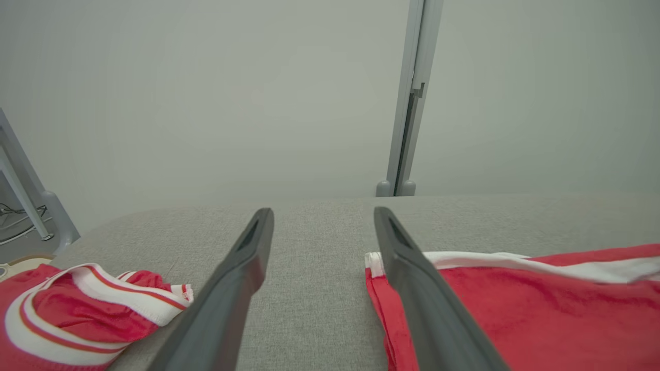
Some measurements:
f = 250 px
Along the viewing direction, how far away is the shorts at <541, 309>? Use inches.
Approx. 7.7 inches.

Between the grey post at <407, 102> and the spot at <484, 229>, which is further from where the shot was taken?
The grey post at <407, 102>.

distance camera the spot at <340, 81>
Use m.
Approx. 0.597 meters.

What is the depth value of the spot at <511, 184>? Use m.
Approx. 0.768 meters.

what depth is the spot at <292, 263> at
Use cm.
Approx. 27.3 centimeters.

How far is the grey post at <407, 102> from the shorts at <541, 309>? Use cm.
Approx. 55.2 centimeters.

